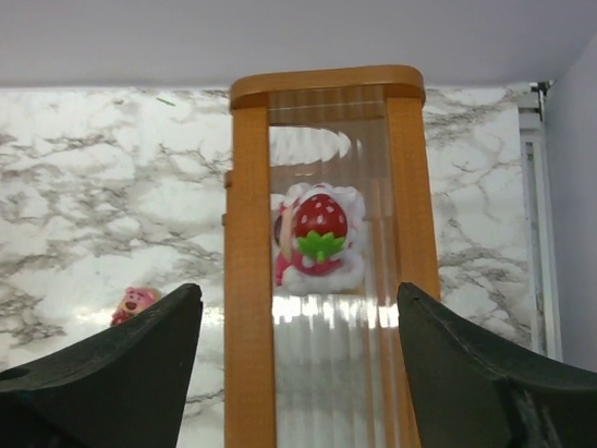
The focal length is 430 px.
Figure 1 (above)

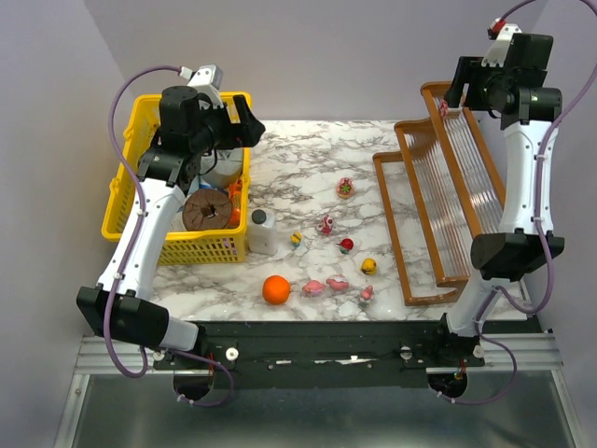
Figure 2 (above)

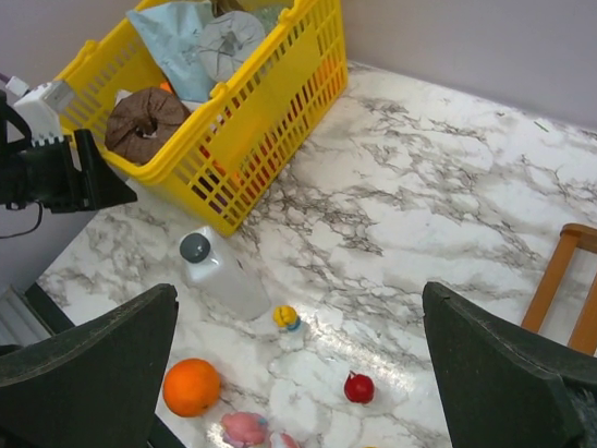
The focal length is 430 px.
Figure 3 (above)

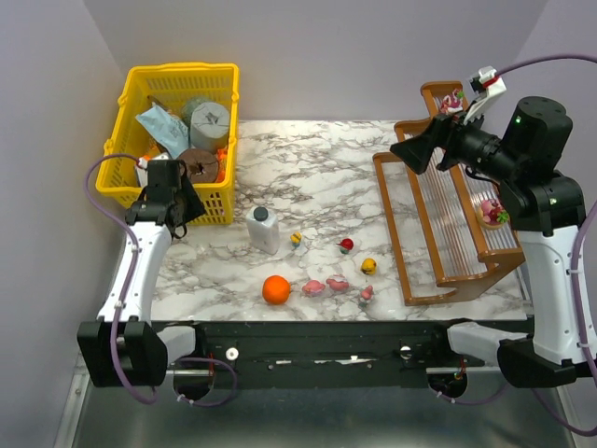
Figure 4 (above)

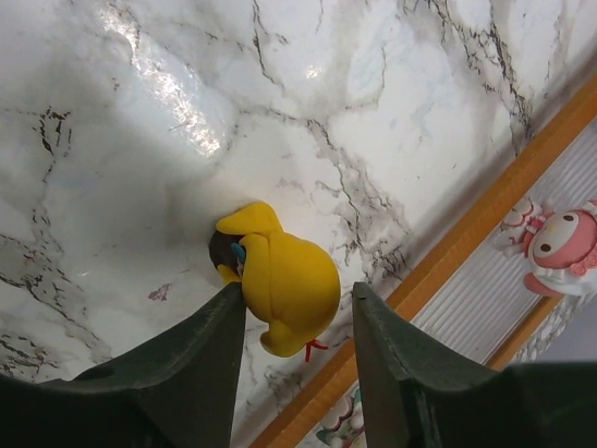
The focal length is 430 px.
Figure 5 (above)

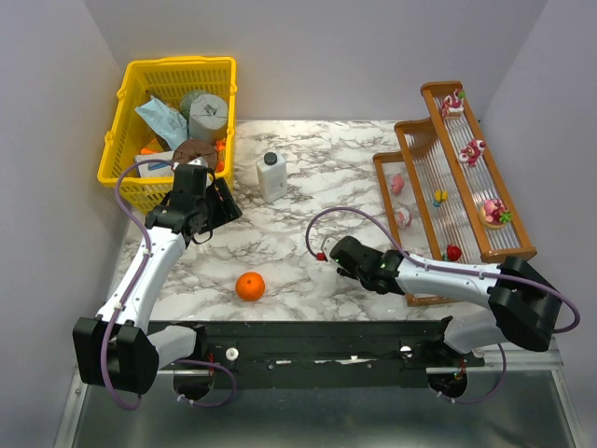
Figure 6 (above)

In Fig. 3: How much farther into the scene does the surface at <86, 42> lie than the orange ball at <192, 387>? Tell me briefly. I'd say 8.4 inches.
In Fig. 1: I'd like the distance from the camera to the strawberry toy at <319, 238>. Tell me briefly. I'd estimate 6.8 inches.
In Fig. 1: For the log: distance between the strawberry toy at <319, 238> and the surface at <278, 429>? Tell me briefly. That's roughly 4.0 inches.
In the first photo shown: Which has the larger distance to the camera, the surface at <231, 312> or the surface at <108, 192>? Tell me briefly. The surface at <108, 192>, by depth.
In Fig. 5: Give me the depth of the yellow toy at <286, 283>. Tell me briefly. 5.4 inches or so.
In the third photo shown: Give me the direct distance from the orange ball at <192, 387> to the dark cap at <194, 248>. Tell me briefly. Close to 7.3 inches.
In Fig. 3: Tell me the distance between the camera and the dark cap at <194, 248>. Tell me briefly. About 20.4 inches.
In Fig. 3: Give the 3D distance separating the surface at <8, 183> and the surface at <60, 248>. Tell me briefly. The distance is about 17.9 inches.
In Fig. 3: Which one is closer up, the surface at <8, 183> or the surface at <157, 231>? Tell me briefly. That would be the surface at <8, 183>.
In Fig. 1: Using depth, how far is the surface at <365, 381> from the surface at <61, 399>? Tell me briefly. Somewhere around 6.7 inches.
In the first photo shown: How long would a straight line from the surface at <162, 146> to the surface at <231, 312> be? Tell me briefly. 16.2 inches or so.
